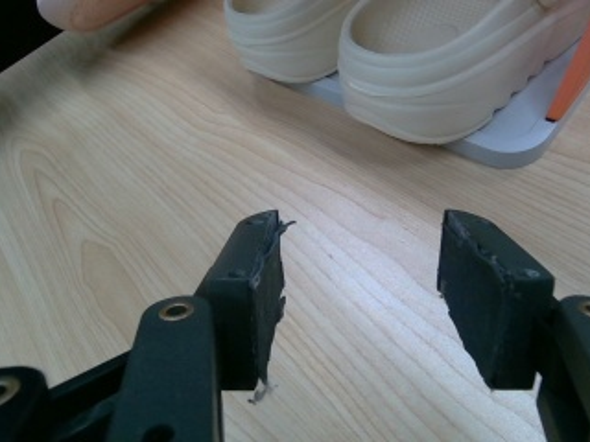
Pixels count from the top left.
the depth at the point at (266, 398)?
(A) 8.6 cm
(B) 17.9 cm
B
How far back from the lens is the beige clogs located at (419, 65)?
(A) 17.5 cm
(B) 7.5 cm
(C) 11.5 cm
A
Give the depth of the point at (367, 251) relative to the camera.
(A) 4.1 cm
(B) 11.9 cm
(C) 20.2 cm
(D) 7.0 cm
C
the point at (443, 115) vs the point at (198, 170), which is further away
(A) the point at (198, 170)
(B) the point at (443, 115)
A
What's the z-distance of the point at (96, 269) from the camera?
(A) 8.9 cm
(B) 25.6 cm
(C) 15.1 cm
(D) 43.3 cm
B
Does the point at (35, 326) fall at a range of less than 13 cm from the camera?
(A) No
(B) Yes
A
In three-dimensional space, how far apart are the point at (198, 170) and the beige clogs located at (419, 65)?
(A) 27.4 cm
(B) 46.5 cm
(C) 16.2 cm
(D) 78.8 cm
C
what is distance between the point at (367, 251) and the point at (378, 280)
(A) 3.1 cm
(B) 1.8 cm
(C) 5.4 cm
B
